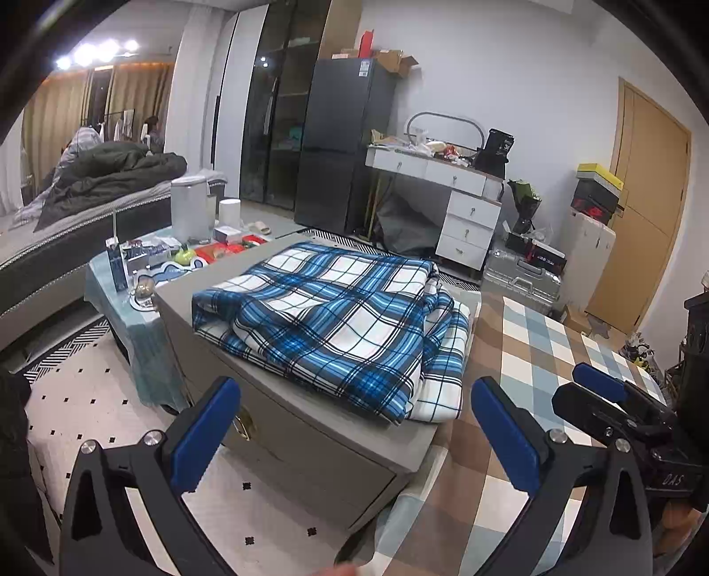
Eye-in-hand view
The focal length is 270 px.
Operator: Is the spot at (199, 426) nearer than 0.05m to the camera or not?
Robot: No.
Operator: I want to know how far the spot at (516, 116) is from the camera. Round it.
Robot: Approximately 1.4m.
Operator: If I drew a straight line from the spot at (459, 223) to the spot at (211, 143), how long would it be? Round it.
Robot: Approximately 2.3m.
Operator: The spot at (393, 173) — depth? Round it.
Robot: Approximately 1.8m.
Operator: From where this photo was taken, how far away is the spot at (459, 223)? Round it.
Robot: Approximately 1.6m.
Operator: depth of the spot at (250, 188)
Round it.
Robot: Approximately 2.2m.
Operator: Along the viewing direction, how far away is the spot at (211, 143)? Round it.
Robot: Approximately 2.1m.
